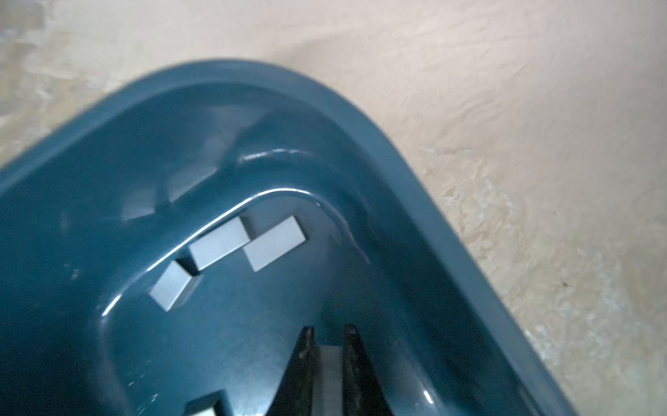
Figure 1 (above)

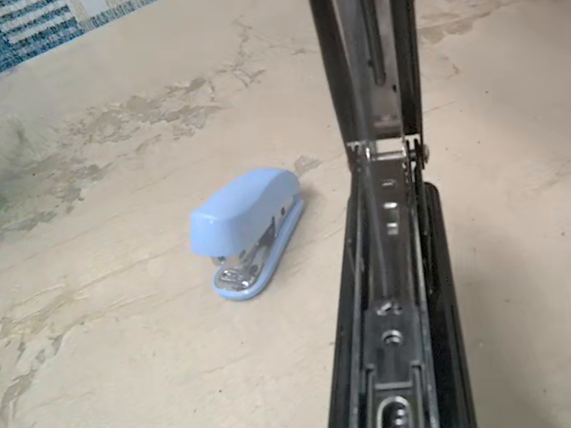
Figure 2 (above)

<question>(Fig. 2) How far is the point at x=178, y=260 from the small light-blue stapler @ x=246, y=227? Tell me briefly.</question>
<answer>It comes to 6.2 cm.</answer>
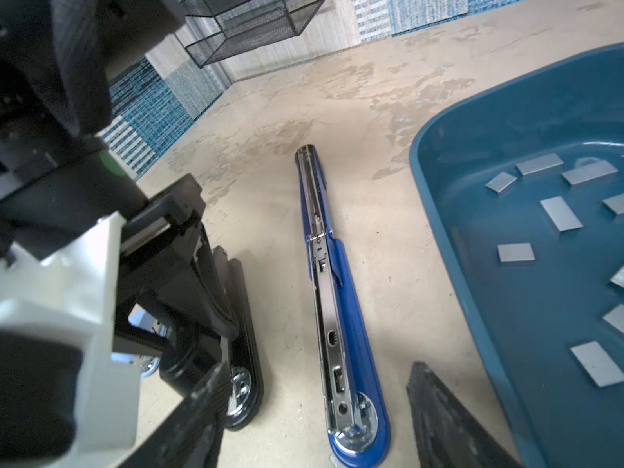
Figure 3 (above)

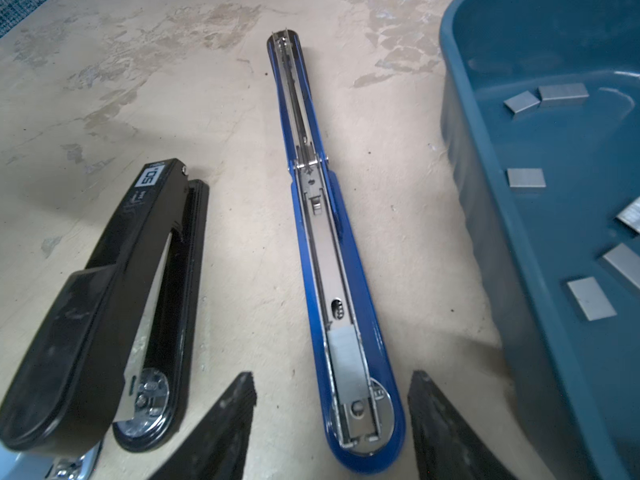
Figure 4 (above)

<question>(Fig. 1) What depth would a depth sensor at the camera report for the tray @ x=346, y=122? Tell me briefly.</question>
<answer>It's 5.1 cm away.</answer>
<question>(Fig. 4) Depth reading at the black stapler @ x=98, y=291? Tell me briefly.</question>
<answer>12.0 cm or so.</answer>
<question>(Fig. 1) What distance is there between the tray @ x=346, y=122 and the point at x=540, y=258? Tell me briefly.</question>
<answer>About 11.3 cm apart.</answer>
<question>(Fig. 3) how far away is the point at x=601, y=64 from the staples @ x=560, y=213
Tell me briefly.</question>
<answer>About 9.1 cm.</answer>
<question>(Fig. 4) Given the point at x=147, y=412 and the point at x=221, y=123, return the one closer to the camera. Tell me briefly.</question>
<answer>The point at x=147, y=412, by the look of it.</answer>
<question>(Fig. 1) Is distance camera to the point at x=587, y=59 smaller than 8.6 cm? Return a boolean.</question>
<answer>false</answer>
